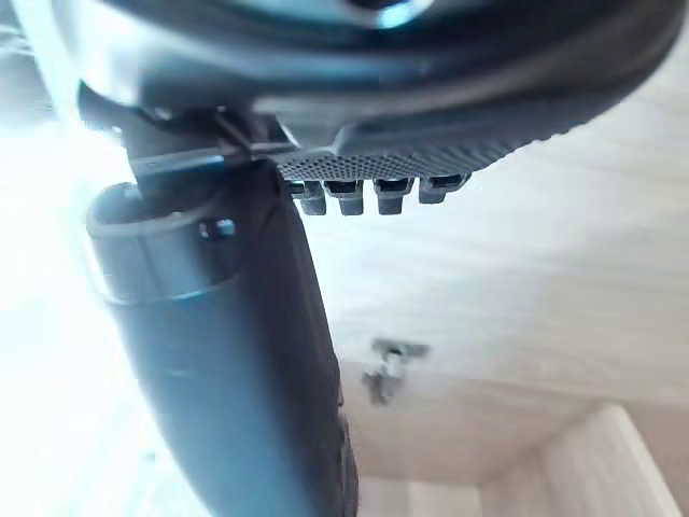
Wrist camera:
Relative to the camera, the hinge seen at (390, 367) sits at a depth of 0.304 metres.
The direct distance between the point at (420, 228) and the hinge seen at (390, 367) works out to 0.144 metres.
The estimated depth of the point at (158, 236) from the camera is 0.047 metres.
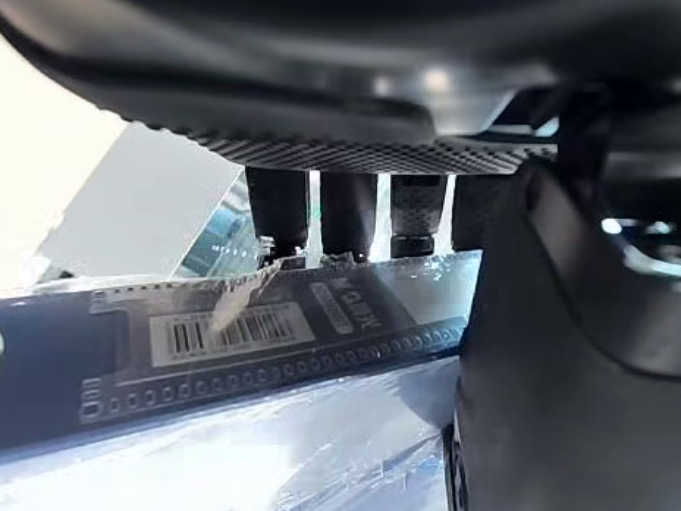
Relative to the camera, the blue folder seen at (49, 366) sits at a depth of 0.075 metres.
The direct distance between the blue folder seen at (49, 366) and the point at (320, 505) works out to 0.056 metres.
The estimated depth of the point at (148, 386) from the camera is 0.073 metres.
